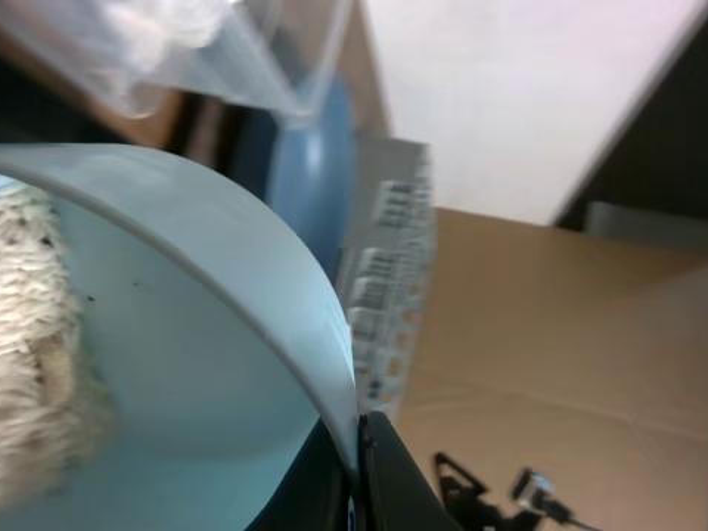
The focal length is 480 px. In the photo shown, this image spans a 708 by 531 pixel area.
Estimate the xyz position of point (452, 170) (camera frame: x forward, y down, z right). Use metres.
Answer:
(0.998, -0.197, 0.204)

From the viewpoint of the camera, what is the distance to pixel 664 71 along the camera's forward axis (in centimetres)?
59.7

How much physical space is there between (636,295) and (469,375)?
1.429 feet

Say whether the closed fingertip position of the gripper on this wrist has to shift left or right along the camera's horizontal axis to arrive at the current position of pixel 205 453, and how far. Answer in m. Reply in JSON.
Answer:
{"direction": "left", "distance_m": 0.044}

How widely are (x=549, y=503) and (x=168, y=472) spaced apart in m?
0.52

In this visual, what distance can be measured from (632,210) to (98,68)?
4.108 feet

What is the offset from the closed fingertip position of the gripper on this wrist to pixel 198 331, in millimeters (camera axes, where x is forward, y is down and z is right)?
(49, -14, -45)

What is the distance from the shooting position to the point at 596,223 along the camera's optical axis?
1.18 meters

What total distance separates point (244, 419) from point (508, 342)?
1.08 meters

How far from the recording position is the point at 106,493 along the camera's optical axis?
5.15 inches

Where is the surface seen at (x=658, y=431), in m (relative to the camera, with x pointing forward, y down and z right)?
(1.064, 0.370, 0.678)

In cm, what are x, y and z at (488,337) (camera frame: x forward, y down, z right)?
(115.4, 17.2, 32.4)

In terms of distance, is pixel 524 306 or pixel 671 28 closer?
pixel 671 28

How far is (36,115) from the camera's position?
201 millimetres

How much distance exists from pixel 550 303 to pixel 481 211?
27.7cm

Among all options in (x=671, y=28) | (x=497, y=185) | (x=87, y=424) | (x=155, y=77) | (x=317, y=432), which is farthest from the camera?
(x=497, y=185)

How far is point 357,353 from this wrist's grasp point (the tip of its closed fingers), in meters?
0.51

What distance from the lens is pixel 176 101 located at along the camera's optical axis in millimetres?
288

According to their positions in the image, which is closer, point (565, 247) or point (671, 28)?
point (671, 28)

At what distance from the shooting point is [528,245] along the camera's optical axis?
3.906ft

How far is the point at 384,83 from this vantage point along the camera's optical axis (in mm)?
740

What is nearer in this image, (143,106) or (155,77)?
(155,77)

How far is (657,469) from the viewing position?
1048 mm

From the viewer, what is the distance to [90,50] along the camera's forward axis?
0.21 meters

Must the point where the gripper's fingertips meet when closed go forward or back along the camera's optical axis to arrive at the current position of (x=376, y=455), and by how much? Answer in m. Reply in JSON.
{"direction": "back", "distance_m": 0.023}

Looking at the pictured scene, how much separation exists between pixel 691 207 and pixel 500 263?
1.455 ft

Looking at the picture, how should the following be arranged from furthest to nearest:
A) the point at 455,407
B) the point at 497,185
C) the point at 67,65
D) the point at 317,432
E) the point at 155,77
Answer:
the point at 455,407 > the point at 497,185 > the point at 155,77 > the point at 67,65 > the point at 317,432
